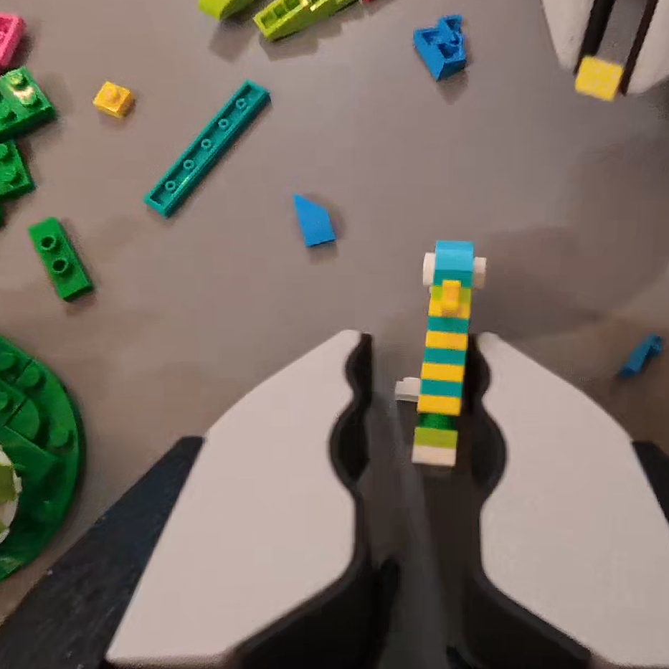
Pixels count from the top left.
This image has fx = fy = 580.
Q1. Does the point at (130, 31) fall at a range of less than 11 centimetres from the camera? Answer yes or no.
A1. no

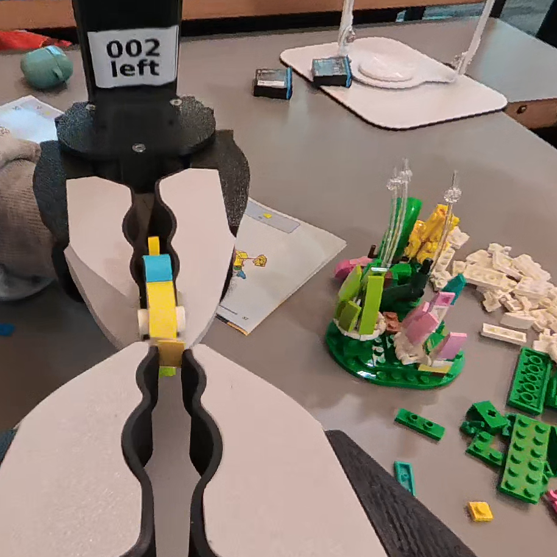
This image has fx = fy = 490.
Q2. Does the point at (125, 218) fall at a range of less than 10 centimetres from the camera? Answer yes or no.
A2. no

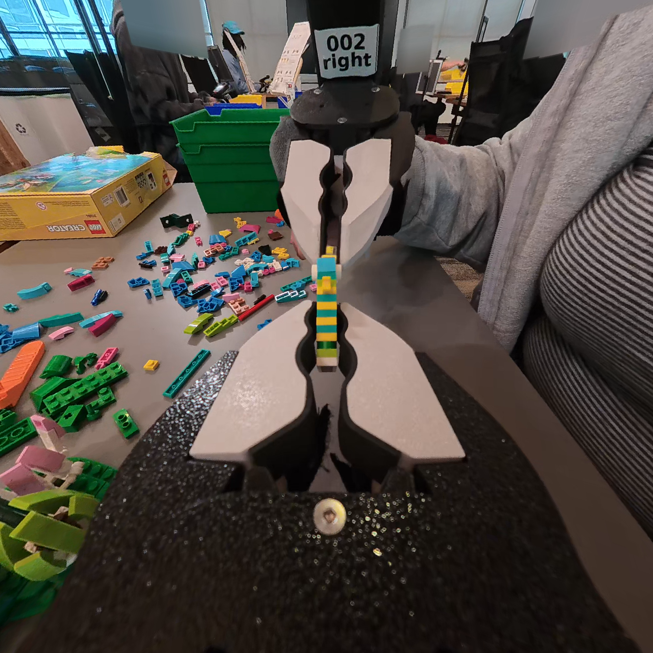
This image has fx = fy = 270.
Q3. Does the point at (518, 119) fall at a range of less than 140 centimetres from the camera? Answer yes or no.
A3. no

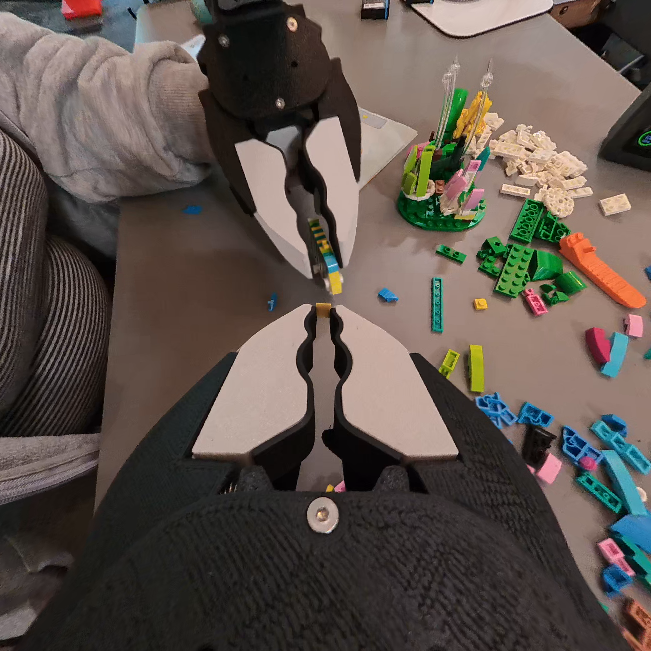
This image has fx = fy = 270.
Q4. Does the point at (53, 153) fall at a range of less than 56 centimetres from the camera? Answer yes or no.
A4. yes

